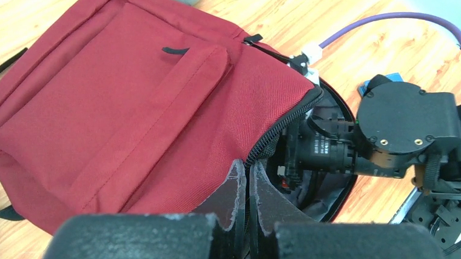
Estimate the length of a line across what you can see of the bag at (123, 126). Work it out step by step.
Physical size ~ 35.9 cm
Opposite edges: (30, 220), (229, 22)
Apparent size = sqrt((229 - 30)**2 + (220 - 22)**2) = 281 px
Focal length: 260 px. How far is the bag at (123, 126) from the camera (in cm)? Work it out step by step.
Distance = focal length * physical size / apparent size = 260 * 35.9 / 281 = 33.2 cm
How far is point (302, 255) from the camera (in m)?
0.031
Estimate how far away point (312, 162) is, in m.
0.268
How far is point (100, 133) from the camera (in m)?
0.298
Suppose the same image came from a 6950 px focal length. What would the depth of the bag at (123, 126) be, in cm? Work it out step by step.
Distance = focal length * physical size / apparent size = 6950 * 35.9 / 281 = 887.9 cm
